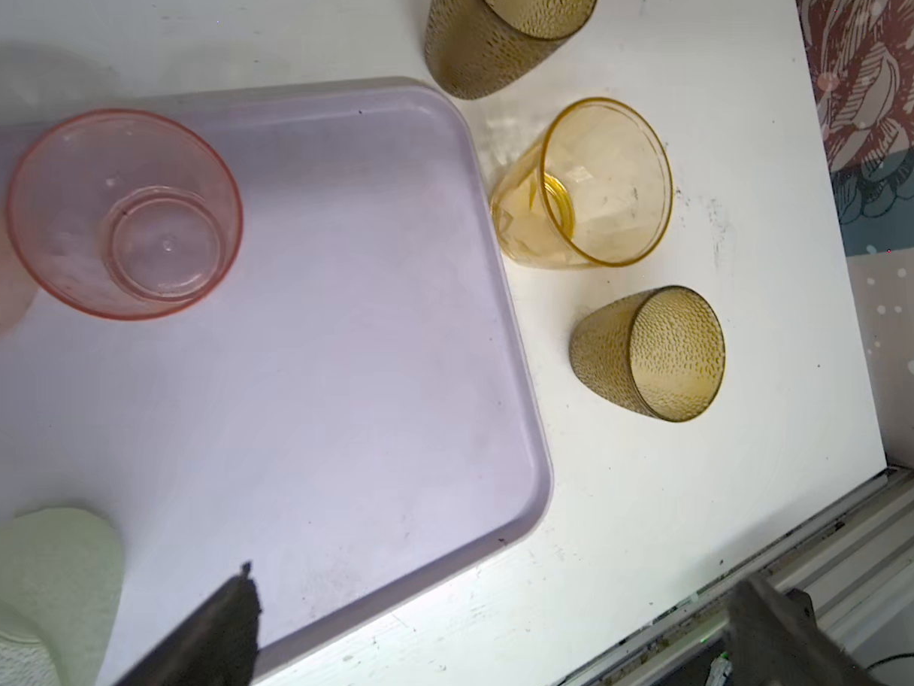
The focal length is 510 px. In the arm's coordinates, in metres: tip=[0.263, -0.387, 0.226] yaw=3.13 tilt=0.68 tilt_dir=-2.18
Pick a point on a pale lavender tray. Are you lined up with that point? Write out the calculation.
Pale lavender tray: pixel (306, 426)
Spot straight below the gripper: (328, 440)
Error right in the image: about -0.012 m
Error up in the image: about 0.008 m
Image right, in the arm's axes = (cos(yaw), sin(yaw)) = (cos(3.13), sin(3.13)) = (-1.000, 0.012)
Image up, in the arm's axes = (-sin(yaw), cos(yaw)) = (-0.012, -1.000)
Move = error right * image right + error up * image up = -0.012 * (-1.000, 0.012) + 0.008 * (-0.012, -1.000) = (0.012, -0.008) m
New position = tip + move = (0.263, -0.387) + (0.012, -0.008) = (0.275, -0.395) m
Distance to move = sqrt(0.012^2 + (-0.008)^2) = 0.014 m
Lined up (within 0.02 m)? 0.014 < 0.02, so yes
